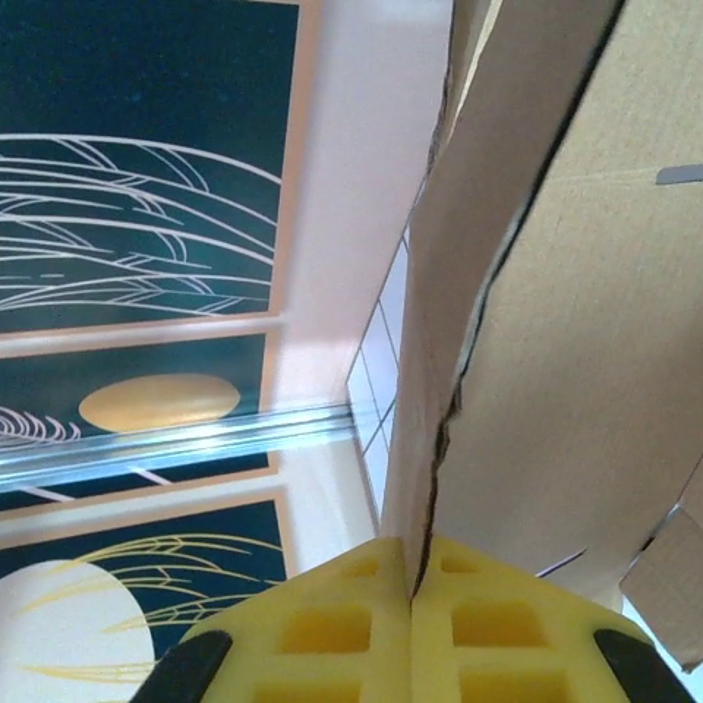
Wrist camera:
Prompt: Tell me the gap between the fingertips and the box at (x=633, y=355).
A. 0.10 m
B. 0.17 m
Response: A. 0.10 m

